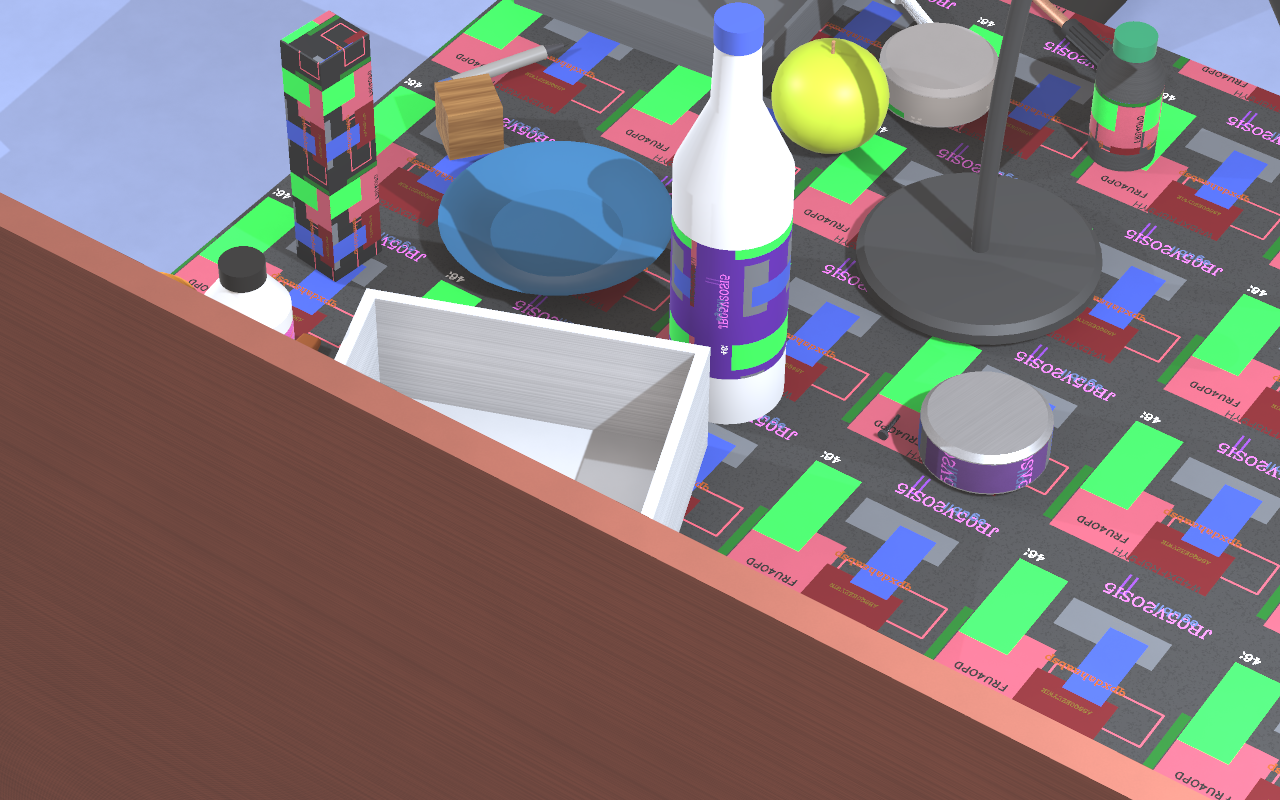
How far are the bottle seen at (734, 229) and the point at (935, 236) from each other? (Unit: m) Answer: 0.27 m
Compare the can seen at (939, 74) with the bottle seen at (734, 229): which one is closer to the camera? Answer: the bottle
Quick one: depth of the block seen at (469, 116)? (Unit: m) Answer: 2.39 m
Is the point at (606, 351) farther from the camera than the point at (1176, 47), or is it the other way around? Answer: the point at (1176, 47)
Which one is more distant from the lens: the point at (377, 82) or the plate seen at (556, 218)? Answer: the point at (377, 82)
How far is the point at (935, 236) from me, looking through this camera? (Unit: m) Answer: 2.34 m
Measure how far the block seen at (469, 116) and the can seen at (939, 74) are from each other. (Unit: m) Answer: 0.34 m
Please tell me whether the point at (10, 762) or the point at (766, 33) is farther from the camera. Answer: the point at (766, 33)
